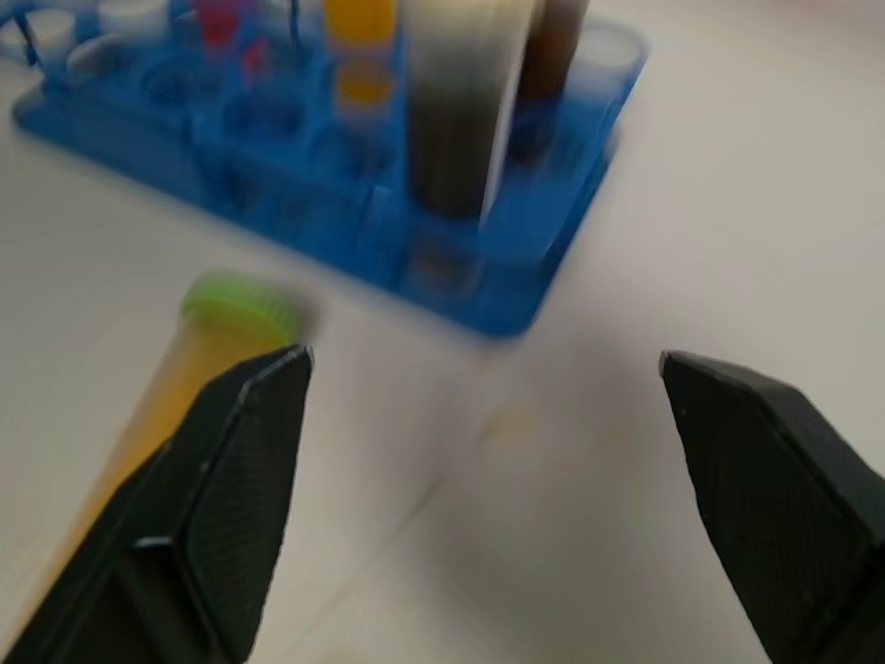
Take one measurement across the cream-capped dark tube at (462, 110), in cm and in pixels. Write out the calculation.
True span ≈ 2.7 cm
Endpoints: (408, 110), (510, 110)
Span in pixels = 510 − 408 = 102 px
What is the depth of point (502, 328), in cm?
20.0
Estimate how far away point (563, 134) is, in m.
0.20
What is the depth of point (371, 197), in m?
0.18
